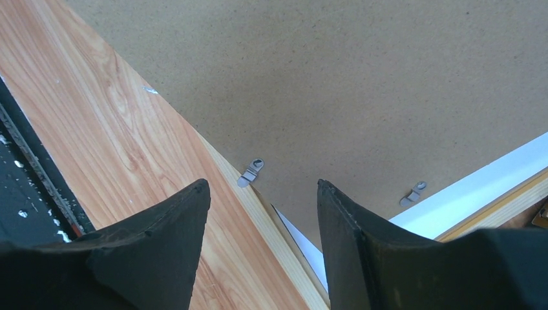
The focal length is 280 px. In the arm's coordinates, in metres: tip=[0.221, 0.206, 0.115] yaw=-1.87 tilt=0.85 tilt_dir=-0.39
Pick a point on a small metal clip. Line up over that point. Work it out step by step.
Small metal clip: at (250, 174)
Going straight down, the gripper lands at: (257, 179)
Gap right in the picture ≈ -0.004 m
Gap up in the picture ≈ 0.004 m
Picture right, in the arm's axes = (cos(yaw), sin(yaw)) = (cos(-1.87), sin(-1.87)) = (-0.295, -0.956)
Picture up, in the arm's axes = (-sin(yaw), cos(yaw)) = (0.956, -0.295)
Move = gap right × picture right + gap up × picture up = -0.004 × (-0.295, -0.956) + 0.004 × (0.956, -0.295) = (0.005, 0.003) m
New position = tip + move = (0.221, 0.206) + (0.005, 0.003) = (0.226, 0.209) m
Length of the move = √(0.005² + 0.003²) = 0.006 m
Lined up before moving (within 0.02 m)? 0.006 < 0.02, so yes
